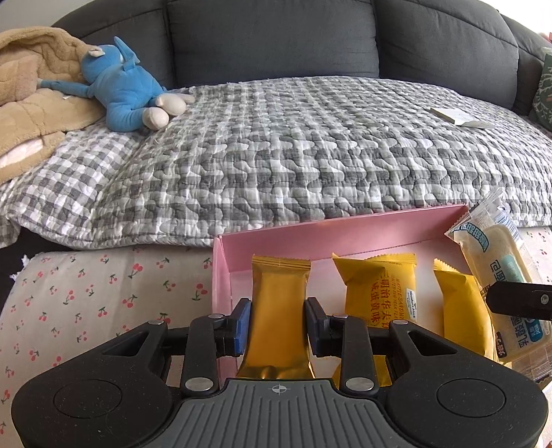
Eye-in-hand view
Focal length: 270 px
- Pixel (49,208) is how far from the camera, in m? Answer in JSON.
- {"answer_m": 0.269}
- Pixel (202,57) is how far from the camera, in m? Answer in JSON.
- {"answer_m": 0.586}
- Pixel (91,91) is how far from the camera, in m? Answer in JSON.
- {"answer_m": 0.466}
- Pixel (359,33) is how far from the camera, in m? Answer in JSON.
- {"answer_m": 0.591}
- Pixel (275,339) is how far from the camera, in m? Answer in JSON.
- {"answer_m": 0.123}
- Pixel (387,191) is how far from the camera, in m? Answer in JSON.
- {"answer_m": 0.266}
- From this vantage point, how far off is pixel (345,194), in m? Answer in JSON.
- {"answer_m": 0.268}
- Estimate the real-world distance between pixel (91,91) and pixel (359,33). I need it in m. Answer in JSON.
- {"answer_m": 0.690}
